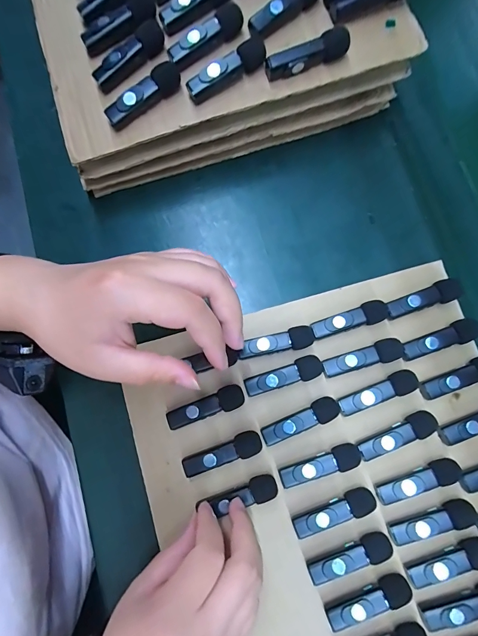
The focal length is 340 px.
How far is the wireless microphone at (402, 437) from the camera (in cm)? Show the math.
Edges: (359, 451), (435, 418)
True size across the line of sight: about 6.6 cm
Size in pixels = sqrt((435 - 359)^2 + (451 - 418)^2) = 83 px
Distance = focal length * true size / size in pixels = 340 * 6.6 / 83 = 27.0 cm
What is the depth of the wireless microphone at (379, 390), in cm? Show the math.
Edges: (339, 406), (417, 377)
True size across the line of sight: about 6.7 cm
Size in pixels = sqrt((417 - 339)^2 + (406 - 377)^2) = 83 px
Distance = focal length * true size / size in pixels = 340 * 6.7 / 83 = 27.4 cm
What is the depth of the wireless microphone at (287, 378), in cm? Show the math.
Edges: (245, 389), (322, 364)
True size across the line of sight: about 6.7 cm
Size in pixels = sqrt((322 - 245)^2 + (389 - 364)^2) = 81 px
Distance = focal length * true size / size in pixels = 340 * 6.7 / 81 = 28.1 cm
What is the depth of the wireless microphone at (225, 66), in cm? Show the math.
Edges: (189, 94), (265, 46)
True size across the line of sight: about 6.9 cm
Size in pixels = sqrt((265 - 189)^2 + (94 - 46)^2) = 90 px
Distance = focal length * true size / size in pixels = 340 * 6.9 / 90 = 26.1 cm
